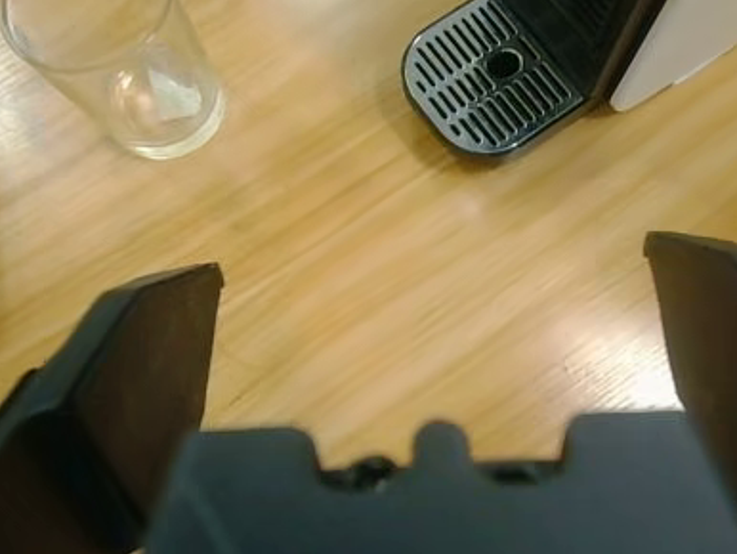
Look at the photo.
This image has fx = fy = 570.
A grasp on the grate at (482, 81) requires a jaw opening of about 7.0 centimeters.
